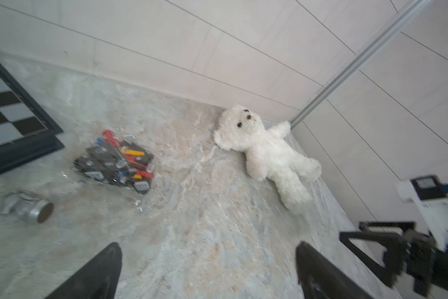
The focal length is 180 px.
Which way to the chessboard at (4, 122) from the tool tip, left or right?
left
How far is the chessboard at (4, 122) from where the picture was taken in inches?
9.4
How far to the side of the end effector does the teddy bear at (274, 161) lie in inches?
7.1 to the right
Measured only along the gripper's pointing direction, how far away from the fingertips is the teddy bear at (274, 161) in inches?
13.5
